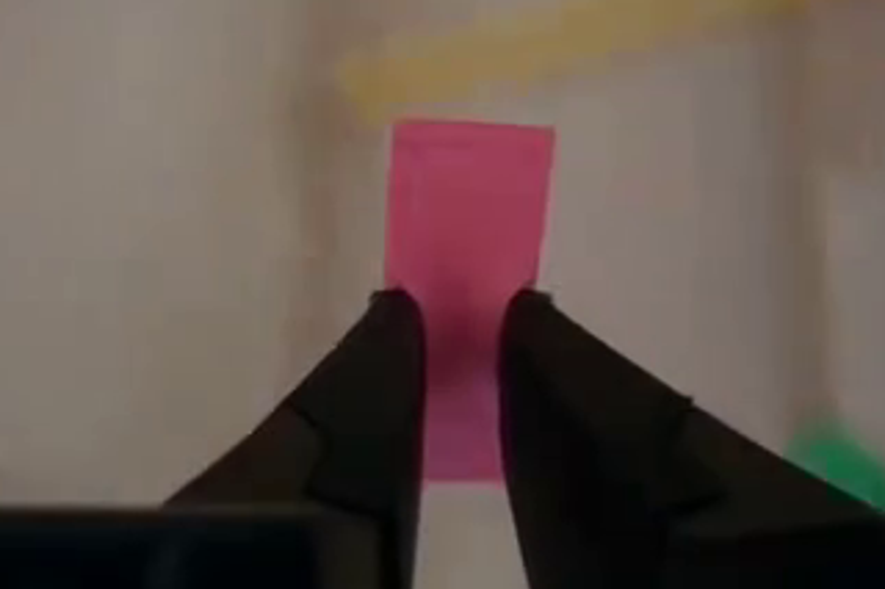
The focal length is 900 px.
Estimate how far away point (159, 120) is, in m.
0.23
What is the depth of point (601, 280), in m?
0.23
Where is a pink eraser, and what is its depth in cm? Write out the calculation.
Location: (468, 167)
Endpoints: (444, 478), (475, 123)
Size in the image = sqrt((475 - 444)**2 + (478 - 123)**2) = 356 px
Real size ~ 4.2 cm
Depth = focal length * real size / size in the image = 900 * 4.2 / 356 = 10.6 cm
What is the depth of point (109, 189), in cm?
22.6
